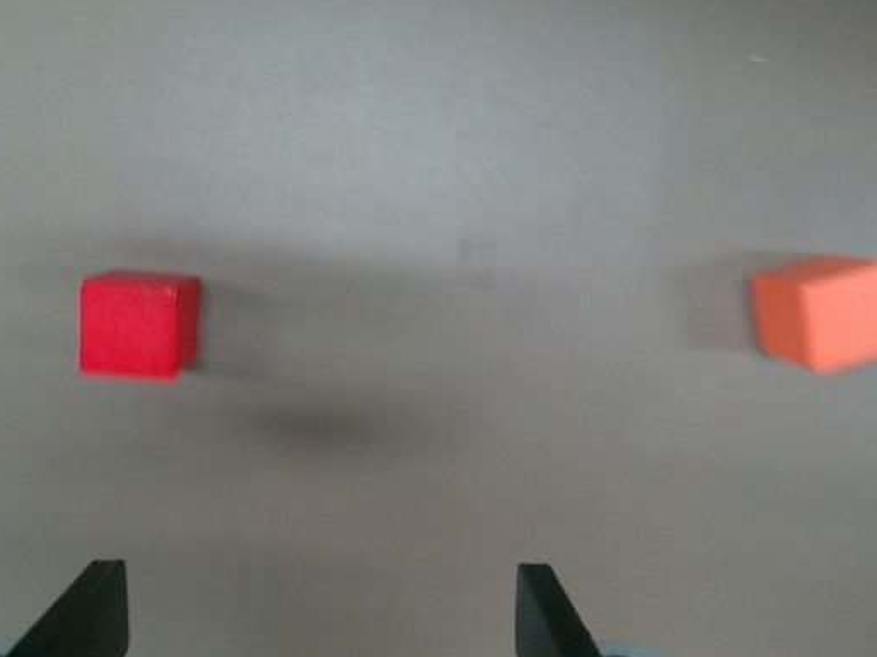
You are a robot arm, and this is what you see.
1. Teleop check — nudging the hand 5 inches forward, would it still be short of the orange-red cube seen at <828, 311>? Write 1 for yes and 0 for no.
1
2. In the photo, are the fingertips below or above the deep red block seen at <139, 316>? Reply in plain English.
In the photo, the fingertips are below the deep red block seen at <139, 316>.
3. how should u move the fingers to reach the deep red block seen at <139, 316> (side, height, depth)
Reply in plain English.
Roughly 4.2 inches to the left, 2.1 inches up and 7.0 inches forward.
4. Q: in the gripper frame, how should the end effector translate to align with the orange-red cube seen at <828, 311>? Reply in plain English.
Correction is 10.1 inches to the right and 2.2 inches up.
